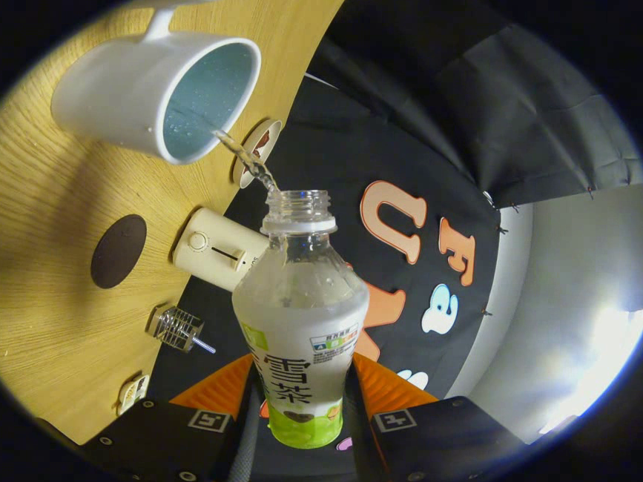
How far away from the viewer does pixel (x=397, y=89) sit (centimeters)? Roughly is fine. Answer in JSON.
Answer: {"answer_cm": 69}
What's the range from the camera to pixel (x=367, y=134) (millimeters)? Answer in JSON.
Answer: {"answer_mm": 816}
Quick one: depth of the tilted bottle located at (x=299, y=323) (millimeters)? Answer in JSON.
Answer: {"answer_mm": 79}
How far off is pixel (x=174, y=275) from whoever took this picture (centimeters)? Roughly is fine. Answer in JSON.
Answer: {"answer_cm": 40}
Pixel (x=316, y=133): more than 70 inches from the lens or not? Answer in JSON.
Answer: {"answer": false}
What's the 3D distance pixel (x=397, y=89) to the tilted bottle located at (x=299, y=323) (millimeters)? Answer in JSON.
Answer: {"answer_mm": 954}
